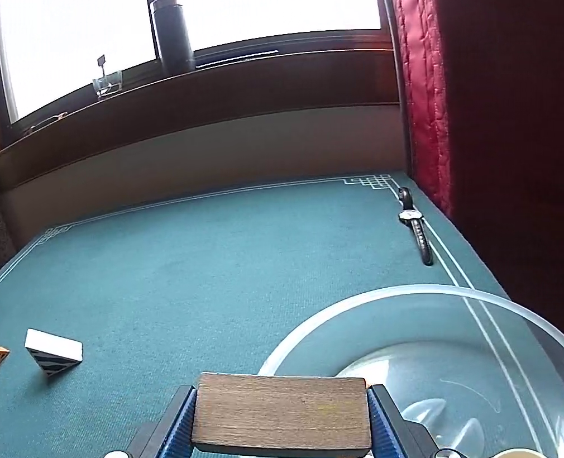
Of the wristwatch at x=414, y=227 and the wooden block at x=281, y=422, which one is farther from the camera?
The wristwatch
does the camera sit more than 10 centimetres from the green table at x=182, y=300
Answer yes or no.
Yes
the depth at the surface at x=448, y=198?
Approx. 42.1 centimetres
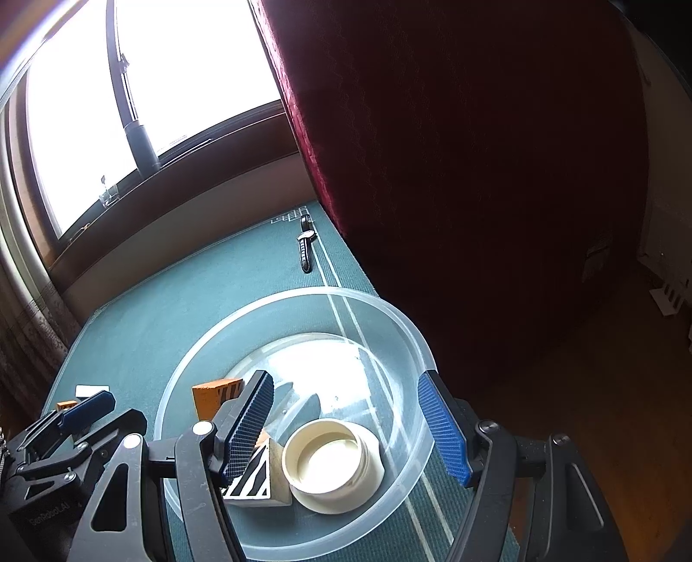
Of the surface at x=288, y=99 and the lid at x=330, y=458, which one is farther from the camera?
The surface at x=288, y=99
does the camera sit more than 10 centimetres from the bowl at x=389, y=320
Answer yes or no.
Yes
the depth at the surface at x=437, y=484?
Approx. 12.6 centimetres
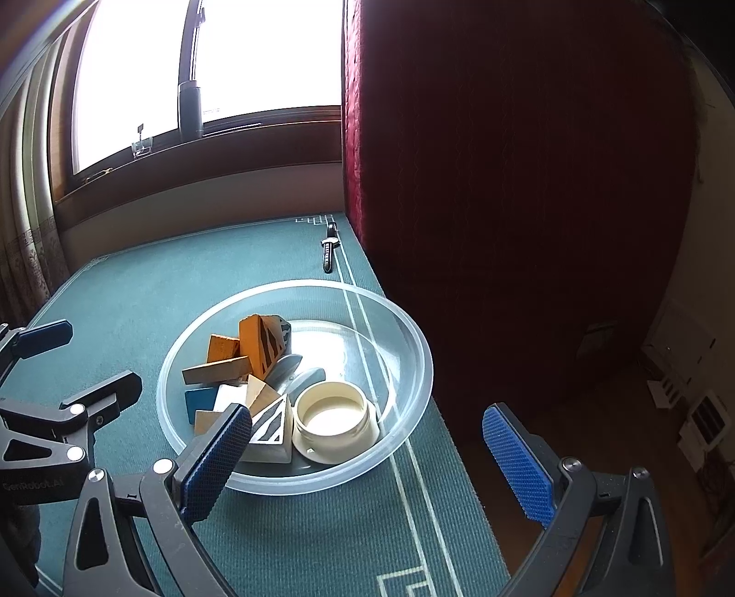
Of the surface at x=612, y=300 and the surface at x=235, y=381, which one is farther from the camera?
The surface at x=612, y=300
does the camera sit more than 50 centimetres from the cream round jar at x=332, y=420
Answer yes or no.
No
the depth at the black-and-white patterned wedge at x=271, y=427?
Approx. 16.6 centimetres
